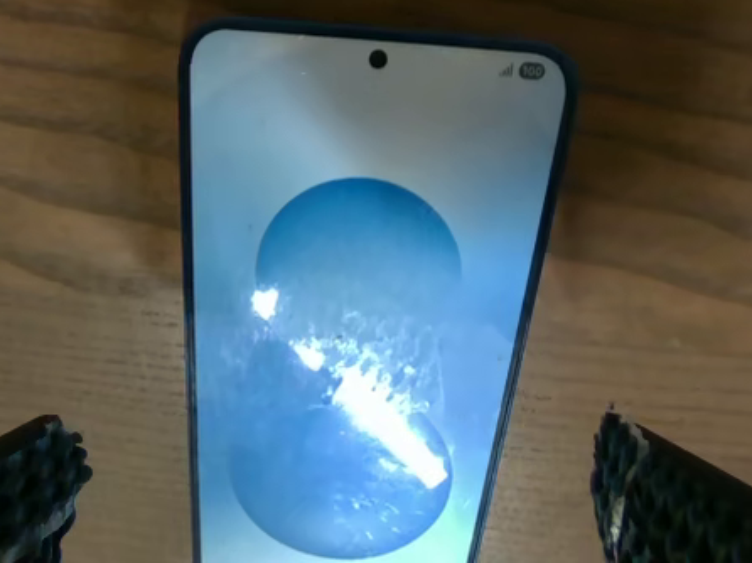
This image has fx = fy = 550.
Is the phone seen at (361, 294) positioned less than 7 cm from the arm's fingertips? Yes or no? yes
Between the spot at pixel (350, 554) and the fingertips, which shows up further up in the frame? the fingertips
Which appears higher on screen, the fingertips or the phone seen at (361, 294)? the phone seen at (361, 294)
